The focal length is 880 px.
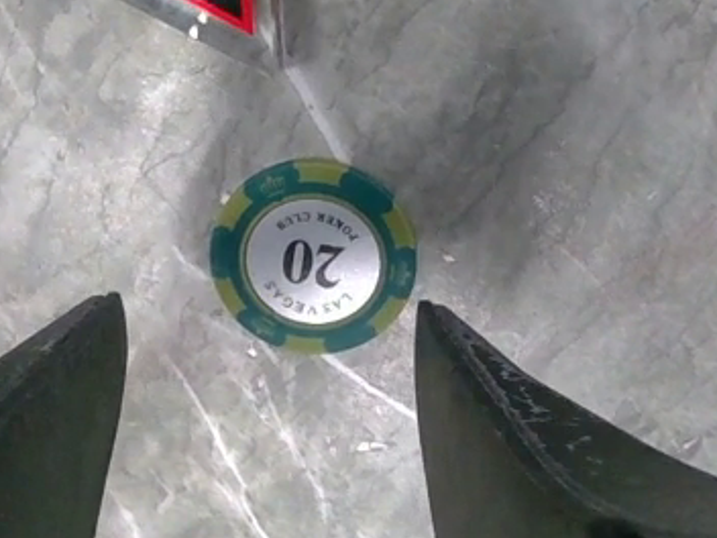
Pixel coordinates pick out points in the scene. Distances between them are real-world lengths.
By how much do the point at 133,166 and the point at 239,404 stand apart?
2.18 inches

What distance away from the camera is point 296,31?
0.155 metres

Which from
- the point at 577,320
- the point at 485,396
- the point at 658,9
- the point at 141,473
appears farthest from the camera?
the point at 141,473

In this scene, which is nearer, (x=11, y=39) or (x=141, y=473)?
(x=11, y=39)

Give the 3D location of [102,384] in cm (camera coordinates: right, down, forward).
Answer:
(-3.8, 1.7, 13.0)

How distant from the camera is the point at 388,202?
0.537 feet

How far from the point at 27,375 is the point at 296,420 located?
0.091 metres

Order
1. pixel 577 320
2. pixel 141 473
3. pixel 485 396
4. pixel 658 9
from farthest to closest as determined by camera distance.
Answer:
pixel 141 473
pixel 577 320
pixel 658 9
pixel 485 396

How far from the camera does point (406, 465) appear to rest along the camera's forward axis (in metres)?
0.191

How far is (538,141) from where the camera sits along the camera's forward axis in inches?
6.32

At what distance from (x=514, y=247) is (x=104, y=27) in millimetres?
87

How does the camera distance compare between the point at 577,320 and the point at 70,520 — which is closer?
the point at 70,520

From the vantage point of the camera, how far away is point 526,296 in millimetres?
173

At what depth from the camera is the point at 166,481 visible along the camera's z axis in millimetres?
196

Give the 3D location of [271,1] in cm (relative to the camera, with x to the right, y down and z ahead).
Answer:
(-1.5, -4.6, 14.8)

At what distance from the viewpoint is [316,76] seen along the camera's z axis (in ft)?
0.517

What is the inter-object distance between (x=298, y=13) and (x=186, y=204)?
4.3 cm

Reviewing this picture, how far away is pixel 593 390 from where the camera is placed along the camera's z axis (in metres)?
0.181

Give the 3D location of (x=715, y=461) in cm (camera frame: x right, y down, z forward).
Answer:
(7.3, 3.9, 18.6)

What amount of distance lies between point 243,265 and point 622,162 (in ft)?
0.238

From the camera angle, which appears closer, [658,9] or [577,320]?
[658,9]

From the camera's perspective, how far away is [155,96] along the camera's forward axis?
16.0 cm
